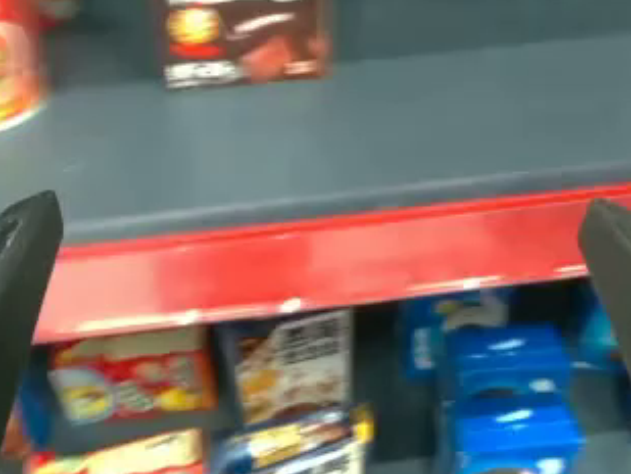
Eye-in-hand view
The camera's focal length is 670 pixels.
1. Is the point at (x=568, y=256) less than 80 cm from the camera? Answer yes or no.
Yes.
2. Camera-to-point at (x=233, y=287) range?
33.3 cm.
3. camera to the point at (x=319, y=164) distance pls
33.4 cm.
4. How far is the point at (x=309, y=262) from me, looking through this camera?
32.8 cm.
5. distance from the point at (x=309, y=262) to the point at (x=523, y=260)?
10.5 cm.
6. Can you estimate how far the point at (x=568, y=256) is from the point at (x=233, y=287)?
16.3 cm.
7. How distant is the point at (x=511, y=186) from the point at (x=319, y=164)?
9.2 cm.
